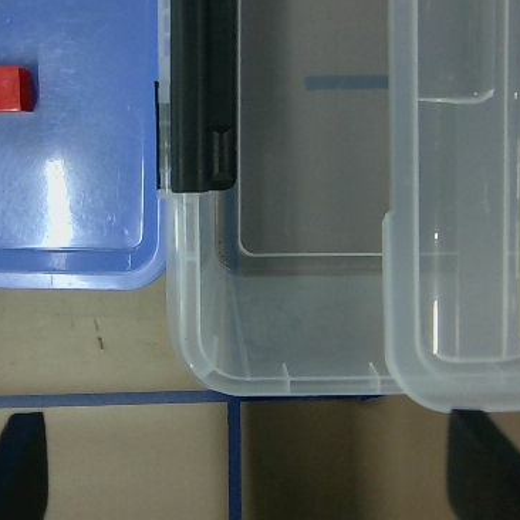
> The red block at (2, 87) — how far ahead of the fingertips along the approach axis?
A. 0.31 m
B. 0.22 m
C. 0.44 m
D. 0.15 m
A.
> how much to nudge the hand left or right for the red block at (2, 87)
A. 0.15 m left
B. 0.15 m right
A.
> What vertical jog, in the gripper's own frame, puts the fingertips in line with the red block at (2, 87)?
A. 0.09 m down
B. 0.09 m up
B.
